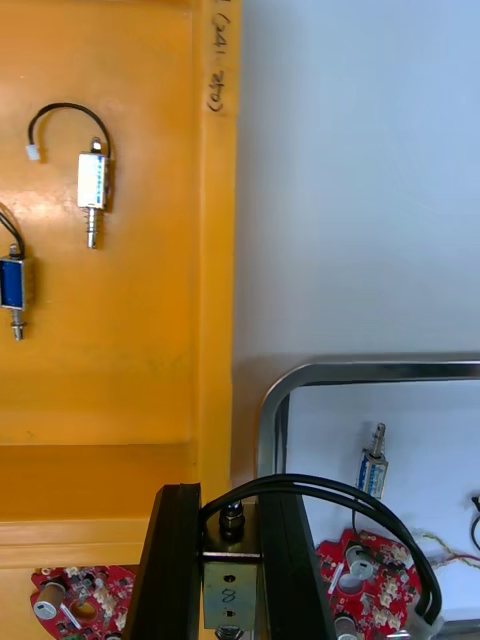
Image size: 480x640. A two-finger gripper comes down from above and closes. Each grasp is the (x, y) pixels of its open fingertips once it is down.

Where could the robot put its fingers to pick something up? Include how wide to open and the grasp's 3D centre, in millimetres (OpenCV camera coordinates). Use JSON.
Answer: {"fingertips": [[64, 199], [128, 206]], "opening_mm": 37, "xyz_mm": [-79, -63, 231]}

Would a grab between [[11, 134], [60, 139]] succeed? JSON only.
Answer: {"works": true}

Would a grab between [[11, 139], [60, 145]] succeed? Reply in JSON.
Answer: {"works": true}

